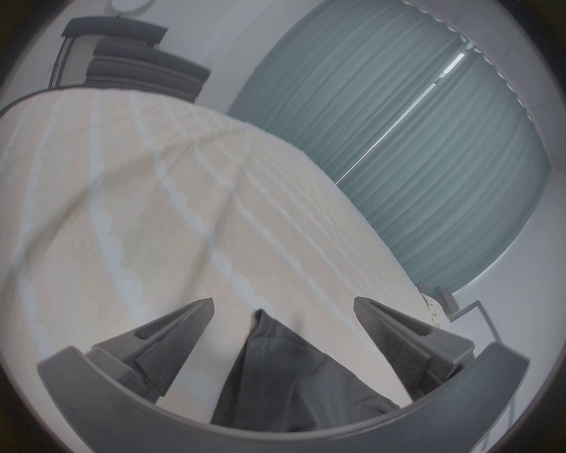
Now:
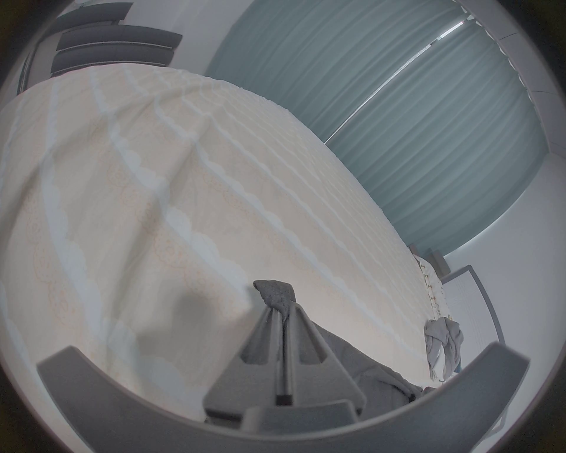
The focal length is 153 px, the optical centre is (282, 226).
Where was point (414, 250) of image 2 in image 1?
[423, 289]
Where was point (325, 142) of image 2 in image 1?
[336, 182]
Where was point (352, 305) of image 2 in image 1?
[358, 342]
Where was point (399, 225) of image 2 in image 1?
[408, 264]
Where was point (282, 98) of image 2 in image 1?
[298, 139]
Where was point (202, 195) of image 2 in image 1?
[239, 240]
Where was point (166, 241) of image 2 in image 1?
[212, 278]
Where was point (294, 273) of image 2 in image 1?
[310, 311]
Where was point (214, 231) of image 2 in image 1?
[249, 271]
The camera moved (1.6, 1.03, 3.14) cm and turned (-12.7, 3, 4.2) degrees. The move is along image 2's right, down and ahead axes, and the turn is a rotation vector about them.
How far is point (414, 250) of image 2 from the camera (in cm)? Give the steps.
In image 1: (423, 289)
Lens distortion: too large to triangulate
Depth: about 119.5 cm
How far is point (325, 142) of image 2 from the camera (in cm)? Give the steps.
In image 1: (336, 182)
Lens distortion: too large to triangulate
Depth: about 117.3 cm
